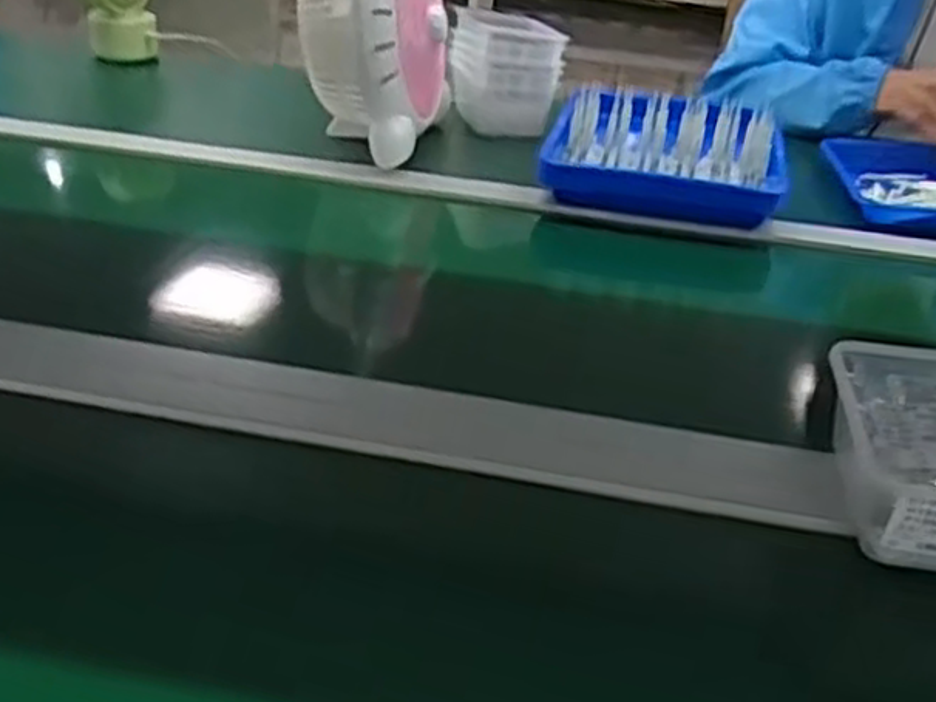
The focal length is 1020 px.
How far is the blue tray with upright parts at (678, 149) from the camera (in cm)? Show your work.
Opposite edges: (540, 146), (790, 180)
Physical span ≈ 26.5 cm
Span in the image = √((790 − 540)² + (180 − 146)²) = 252 px
Distance from the camera = focal length × physical span ÷ span in the image = 1020 × 26.5 ÷ 252 = 107.3 cm
